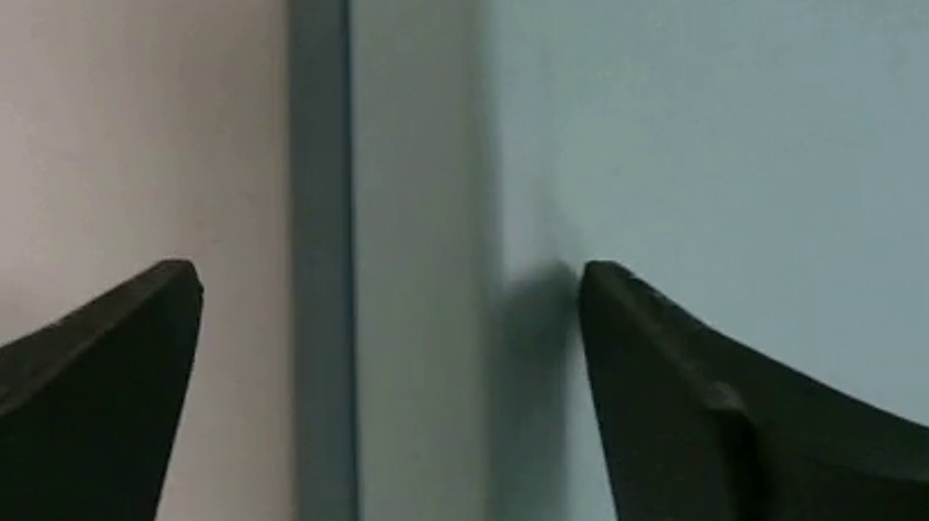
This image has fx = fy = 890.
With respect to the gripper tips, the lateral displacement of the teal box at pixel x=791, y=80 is 74 millimeters right.
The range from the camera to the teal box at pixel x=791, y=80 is 170 millimeters.
